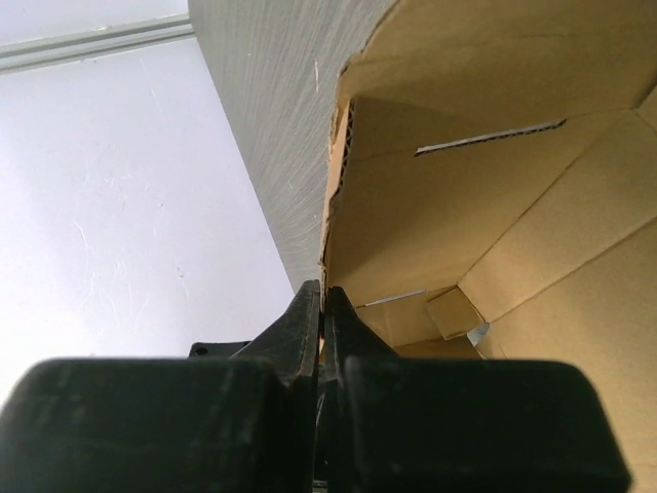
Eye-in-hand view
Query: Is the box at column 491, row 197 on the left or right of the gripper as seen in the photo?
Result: Right.
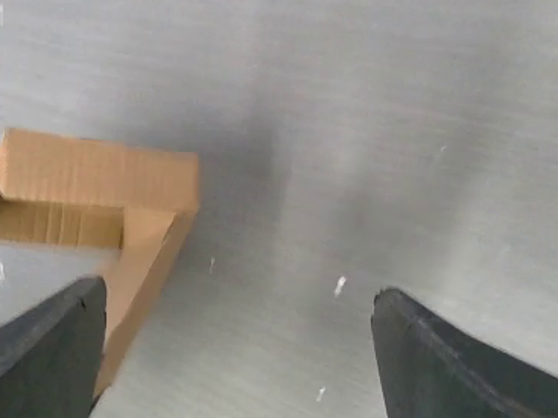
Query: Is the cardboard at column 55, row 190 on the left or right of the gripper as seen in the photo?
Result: Left.
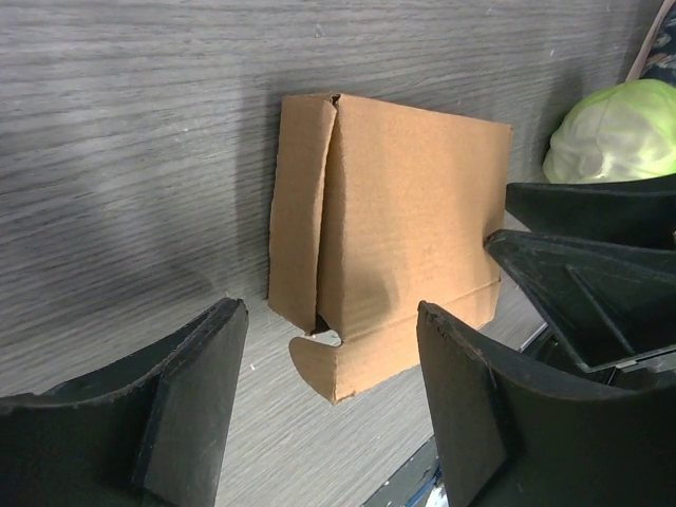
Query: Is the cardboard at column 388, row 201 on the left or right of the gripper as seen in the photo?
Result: Right.
